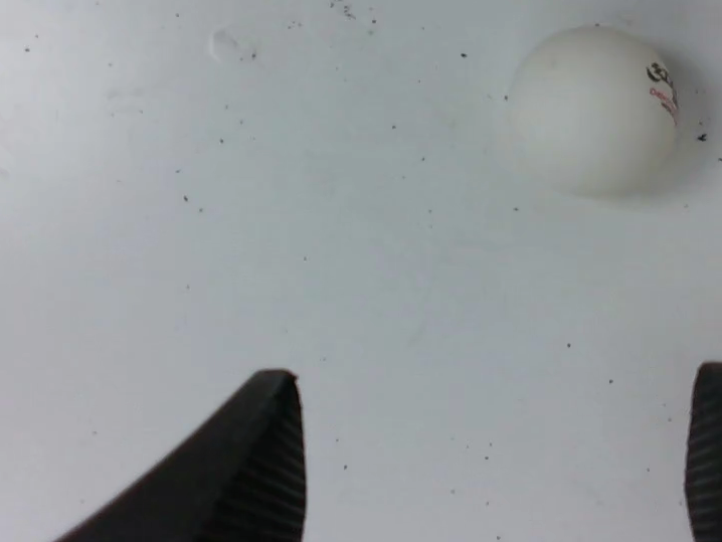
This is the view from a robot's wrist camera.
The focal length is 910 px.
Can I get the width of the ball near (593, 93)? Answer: About 0.038 m.
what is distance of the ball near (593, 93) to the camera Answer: About 0.201 m.
